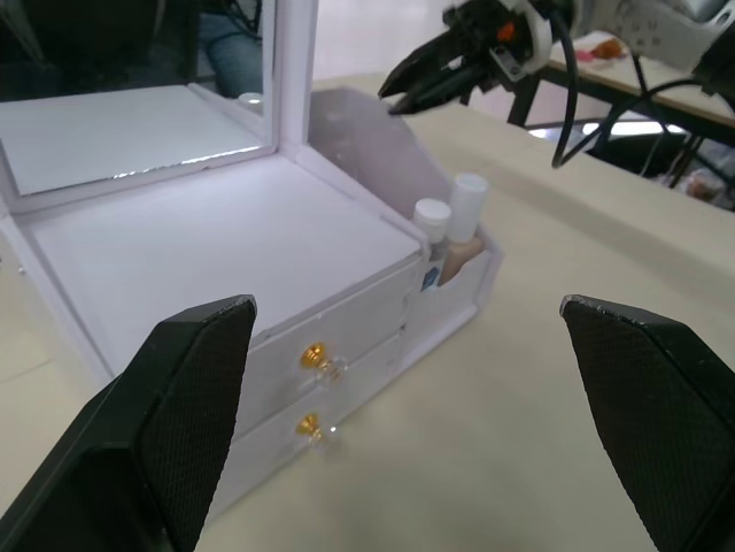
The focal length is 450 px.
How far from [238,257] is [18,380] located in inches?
7.29

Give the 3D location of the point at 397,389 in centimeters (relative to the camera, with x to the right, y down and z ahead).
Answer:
(2.3, 8.2, 31.8)

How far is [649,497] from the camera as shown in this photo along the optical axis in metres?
0.070

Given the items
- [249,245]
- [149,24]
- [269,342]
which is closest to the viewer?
[269,342]

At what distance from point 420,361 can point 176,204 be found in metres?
0.202

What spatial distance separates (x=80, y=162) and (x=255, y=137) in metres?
0.102

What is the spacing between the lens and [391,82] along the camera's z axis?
35.0 centimetres

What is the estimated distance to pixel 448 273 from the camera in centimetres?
33.4

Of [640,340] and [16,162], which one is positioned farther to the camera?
[16,162]

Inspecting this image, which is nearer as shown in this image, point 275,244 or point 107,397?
point 107,397

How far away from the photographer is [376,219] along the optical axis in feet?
0.847

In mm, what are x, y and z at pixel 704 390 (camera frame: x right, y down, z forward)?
(47, 16, 61)

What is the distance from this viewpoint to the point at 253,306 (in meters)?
0.099

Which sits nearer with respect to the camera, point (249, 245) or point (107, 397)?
point (107, 397)

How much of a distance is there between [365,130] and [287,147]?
108mm

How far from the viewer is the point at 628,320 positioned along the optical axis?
77 millimetres

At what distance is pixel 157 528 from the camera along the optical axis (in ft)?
0.198

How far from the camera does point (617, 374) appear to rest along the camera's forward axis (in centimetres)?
8.0

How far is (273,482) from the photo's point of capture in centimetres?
25.1

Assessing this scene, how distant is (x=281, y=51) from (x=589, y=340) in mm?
241

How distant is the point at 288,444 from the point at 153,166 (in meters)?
0.173

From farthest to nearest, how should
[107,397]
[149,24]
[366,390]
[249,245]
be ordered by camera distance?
[149,24]
[366,390]
[249,245]
[107,397]

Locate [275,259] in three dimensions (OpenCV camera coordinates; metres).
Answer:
(-0.043, -0.006, 0.218)
